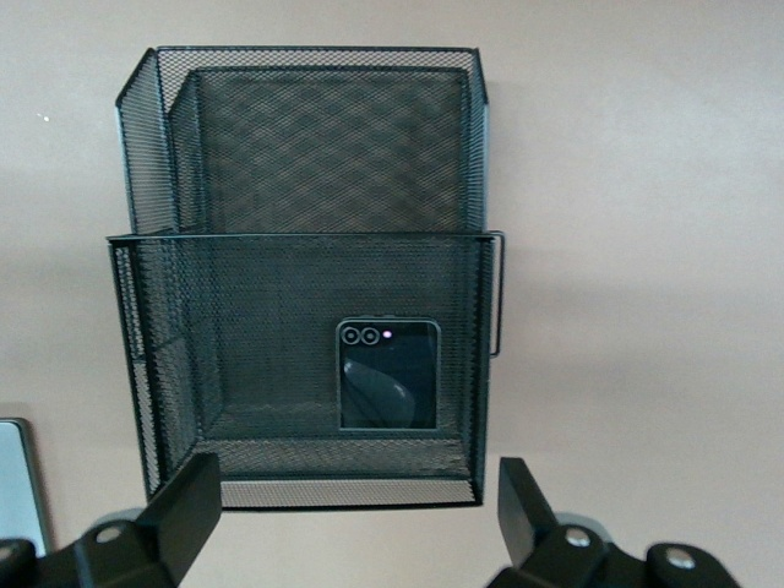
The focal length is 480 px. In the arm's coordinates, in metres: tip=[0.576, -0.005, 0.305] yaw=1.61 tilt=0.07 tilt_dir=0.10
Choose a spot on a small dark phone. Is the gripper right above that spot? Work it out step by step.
Small dark phone: at (387, 355)
Spot straight below the gripper: (375, 337)
Offset right in the image ≈ 0.007 m
Offset up in the image ≈ -0.013 m
Image right, in the arm's axes = (cos(yaw), sin(yaw)) = (cos(1.61), sin(1.61)) = (-0.039, 0.999)
Image up, in the arm's axes = (-sin(yaw), cos(yaw)) = (-0.999, -0.039)
Move = offset right · image right + offset up · image up = 0.007 · (-0.039, 0.999) + (-0.013) · (-0.999, -0.039) = (0.013, 0.007) m
Goal = tip + move = (0.576, -0.005) + (0.013, 0.007) = (0.589, 0.002) m
Distance to move = √(0.013² + 0.007²) = 0.015 m
Lined up (within 0.02 m)? 0.015 < 0.02, so yes
